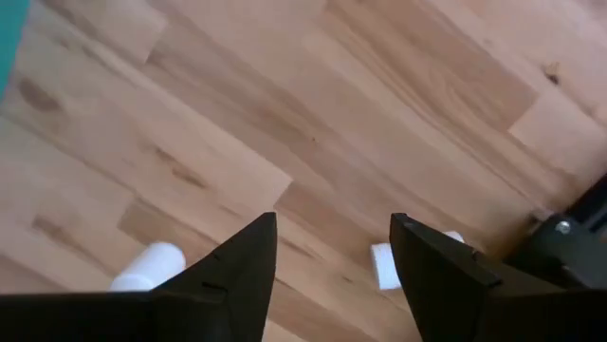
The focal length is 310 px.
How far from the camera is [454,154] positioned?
25.2 cm

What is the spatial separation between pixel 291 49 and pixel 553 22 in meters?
0.191

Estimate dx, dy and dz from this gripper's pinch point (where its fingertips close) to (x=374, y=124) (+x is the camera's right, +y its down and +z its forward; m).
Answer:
(0.041, -0.056, 0.137)

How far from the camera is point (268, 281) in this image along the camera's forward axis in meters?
0.092

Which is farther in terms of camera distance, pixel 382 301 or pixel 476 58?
pixel 382 301

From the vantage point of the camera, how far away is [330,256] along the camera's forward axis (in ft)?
0.926

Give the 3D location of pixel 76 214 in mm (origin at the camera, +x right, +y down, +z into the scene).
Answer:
(-209, 38, 274)

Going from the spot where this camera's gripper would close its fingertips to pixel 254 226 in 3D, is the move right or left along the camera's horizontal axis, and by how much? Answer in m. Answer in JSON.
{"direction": "left", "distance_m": 0.027}

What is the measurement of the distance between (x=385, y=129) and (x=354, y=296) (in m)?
0.162

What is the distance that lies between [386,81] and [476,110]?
0.249 feet

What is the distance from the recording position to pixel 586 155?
250 mm

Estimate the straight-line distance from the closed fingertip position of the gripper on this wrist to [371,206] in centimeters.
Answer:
16.4

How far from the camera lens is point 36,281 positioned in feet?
0.972

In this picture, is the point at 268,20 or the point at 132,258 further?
the point at 132,258

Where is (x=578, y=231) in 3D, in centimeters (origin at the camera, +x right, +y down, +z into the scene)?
(20.7, 4.6, 23.5)

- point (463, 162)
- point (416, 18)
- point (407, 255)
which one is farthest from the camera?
point (463, 162)

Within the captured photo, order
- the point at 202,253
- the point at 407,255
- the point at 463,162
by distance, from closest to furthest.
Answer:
the point at 407,255 < the point at 463,162 < the point at 202,253

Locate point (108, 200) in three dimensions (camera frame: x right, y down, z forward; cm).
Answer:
(-17.7, 2.6, 26.9)

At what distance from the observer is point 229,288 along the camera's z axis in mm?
60

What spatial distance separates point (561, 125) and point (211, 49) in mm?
280

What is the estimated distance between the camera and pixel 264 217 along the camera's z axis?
10.0 cm

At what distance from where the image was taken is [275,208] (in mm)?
270

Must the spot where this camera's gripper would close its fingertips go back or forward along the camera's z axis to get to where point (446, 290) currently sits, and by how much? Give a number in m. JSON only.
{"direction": "back", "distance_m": 0.038}

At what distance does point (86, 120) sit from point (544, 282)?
303 millimetres

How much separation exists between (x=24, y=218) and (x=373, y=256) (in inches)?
12.32

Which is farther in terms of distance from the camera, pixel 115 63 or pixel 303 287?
pixel 303 287

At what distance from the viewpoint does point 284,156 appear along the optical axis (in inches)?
10.05
